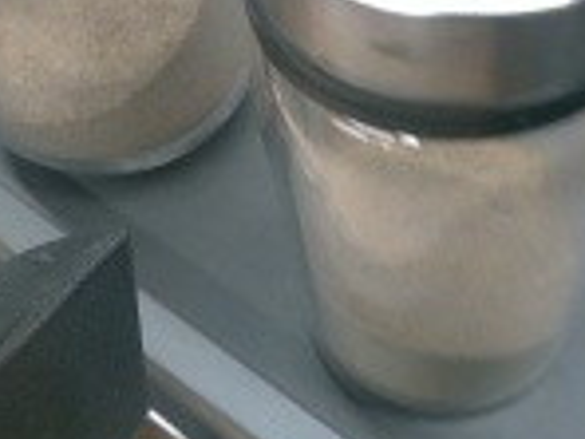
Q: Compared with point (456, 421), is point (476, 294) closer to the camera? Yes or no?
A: Yes
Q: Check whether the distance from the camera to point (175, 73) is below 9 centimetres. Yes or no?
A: No
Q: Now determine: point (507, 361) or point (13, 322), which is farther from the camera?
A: Point (507, 361)
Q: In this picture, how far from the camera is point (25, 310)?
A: 7.9 centimetres
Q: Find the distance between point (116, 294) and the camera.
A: 9.3 centimetres
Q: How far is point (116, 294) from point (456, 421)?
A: 9.5 centimetres
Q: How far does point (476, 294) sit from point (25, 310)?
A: 7.2 centimetres
